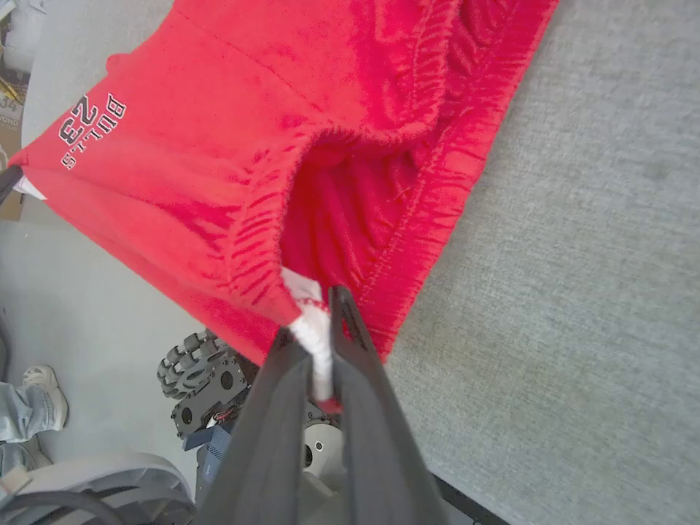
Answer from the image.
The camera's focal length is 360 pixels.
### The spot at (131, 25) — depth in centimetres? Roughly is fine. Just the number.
28

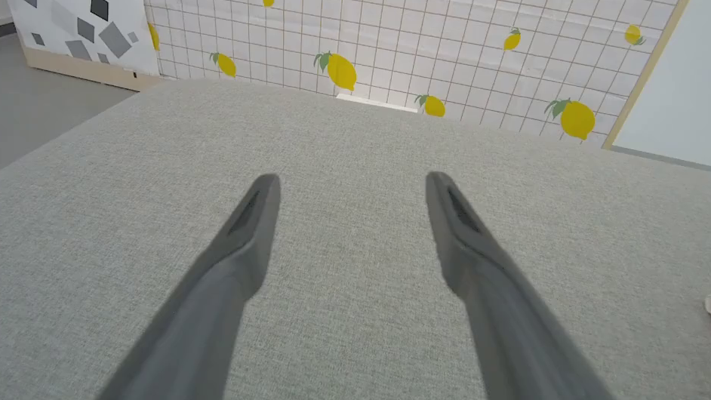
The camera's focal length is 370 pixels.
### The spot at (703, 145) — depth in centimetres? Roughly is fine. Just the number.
89

